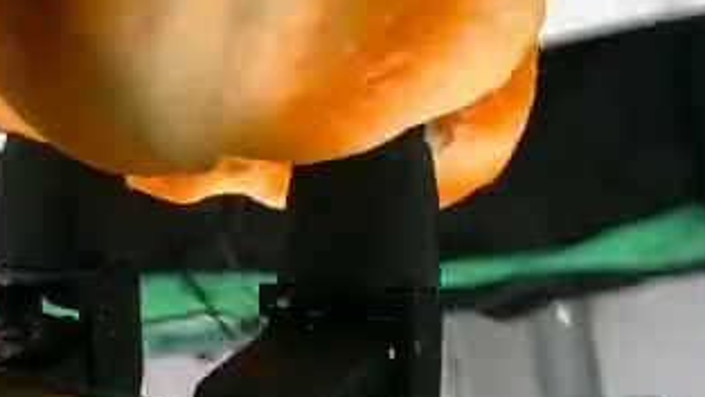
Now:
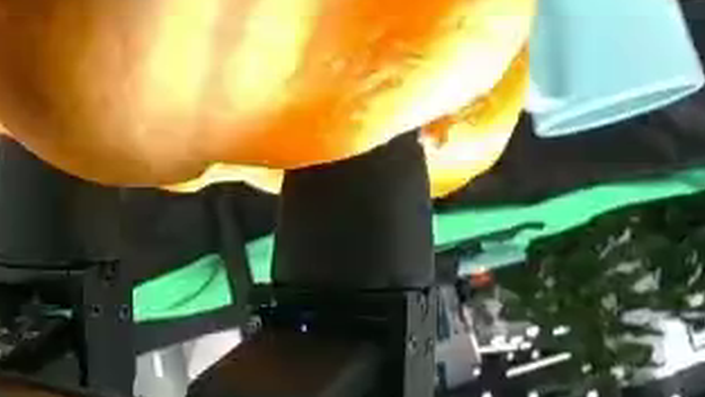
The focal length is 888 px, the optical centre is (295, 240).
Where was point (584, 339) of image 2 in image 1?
out of view
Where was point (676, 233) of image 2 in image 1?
out of view
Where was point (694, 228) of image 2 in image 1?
out of view
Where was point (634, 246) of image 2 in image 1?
out of view
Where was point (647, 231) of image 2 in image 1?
out of view
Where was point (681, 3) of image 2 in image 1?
out of view
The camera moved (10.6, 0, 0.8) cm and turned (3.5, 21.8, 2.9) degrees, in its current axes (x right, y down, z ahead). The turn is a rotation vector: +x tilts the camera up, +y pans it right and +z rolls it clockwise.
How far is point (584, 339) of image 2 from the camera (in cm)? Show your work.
Match in image 1: out of view, so can't triangulate
Estimated depth ≈ 437.3 cm
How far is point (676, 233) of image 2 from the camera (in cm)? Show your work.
Match in image 1: out of view, so can't triangulate
Estimated depth ≈ 403.4 cm
